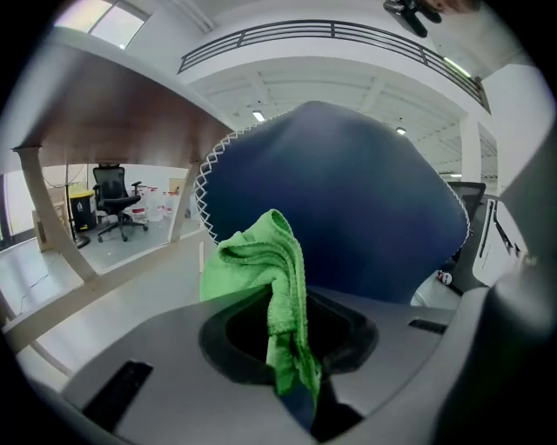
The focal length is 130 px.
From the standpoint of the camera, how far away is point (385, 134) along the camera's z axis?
0.538 ft

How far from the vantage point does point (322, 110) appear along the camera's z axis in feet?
0.545

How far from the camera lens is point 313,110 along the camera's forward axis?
165 mm

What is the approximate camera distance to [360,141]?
0.158 metres

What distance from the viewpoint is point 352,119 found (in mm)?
165

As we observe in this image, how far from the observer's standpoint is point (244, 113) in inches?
111.86

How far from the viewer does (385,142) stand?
0.524ft

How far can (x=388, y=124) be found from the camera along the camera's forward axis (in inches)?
83.42

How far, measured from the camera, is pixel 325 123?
159mm
